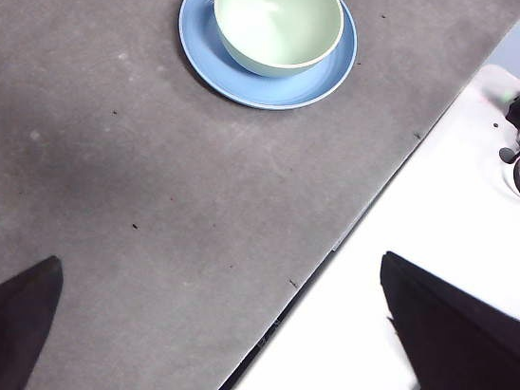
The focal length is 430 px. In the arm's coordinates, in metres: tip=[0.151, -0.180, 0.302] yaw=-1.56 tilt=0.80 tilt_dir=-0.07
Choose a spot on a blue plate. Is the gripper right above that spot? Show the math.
Blue plate: at (197, 39)
Spot straight below the gripper: (199, 333)
Error right in the image: about -0.009 m
Error up in the image: about 0.303 m
Image right, in the arm's axes = (cos(yaw), sin(yaw)) = (cos(-1.56), sin(-1.56)) = (0.011, -1.000)
Image up, in the arm's axes = (-sin(yaw), cos(yaw)) = (1.000, 0.011)
Move = error right * image right + error up * image up = -0.009 * (0.011, -1.000) + 0.303 * (1.000, 0.011) = (0.303, 0.012) m
Target = tip + move = (0.151, -0.180) + (0.303, 0.012) = (0.454, -0.168) m
Length of the move = sqrt(0.303^2 + 0.012^2) = 0.303 m
Lined up (within 0.02 m)? 0.303 >= 0.02, so no
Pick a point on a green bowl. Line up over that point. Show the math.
Green bowl: at (278, 15)
Spot straight below the gripper: (199, 333)
Error right in the image: about 0.085 m
Error up in the image: about 0.345 m
Image right, in the arm's axes = (cos(yaw), sin(yaw)) = (cos(-1.56), sin(-1.56)) = (0.011, -1.000)
Image up, in the arm's axes = (-sin(yaw), cos(yaw)) = (1.000, 0.011)
Move = error right * image right + error up * image up = 0.085 * (0.011, -1.000) + 0.345 * (1.000, 0.011) = (0.346, -0.081) m
Target = tip + move = (0.151, -0.180) + (0.346, -0.081) = (0.497, -0.261) m
Length of the move = sqrt(0.346^2 + (-0.081)^2) = 0.355 m
Lined up before moving (within 0.02 m)? 0.355 >= 0.02, so no
